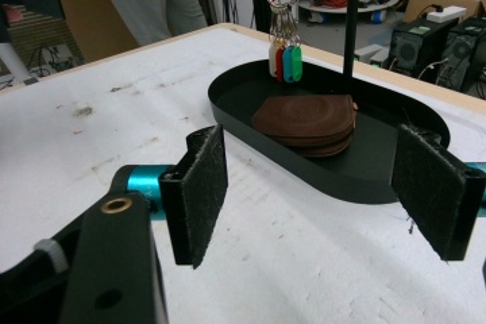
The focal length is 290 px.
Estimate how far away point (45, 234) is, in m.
0.25
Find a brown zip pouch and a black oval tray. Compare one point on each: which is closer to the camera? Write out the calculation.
Brown zip pouch: at (308, 122), depth ≈ 29.4 cm
Black oval tray: at (335, 174), depth ≈ 24.3 cm
Depths: 24.3 < 29.4
Closer to the camera: black oval tray
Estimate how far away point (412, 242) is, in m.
0.22
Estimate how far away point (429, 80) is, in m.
1.69
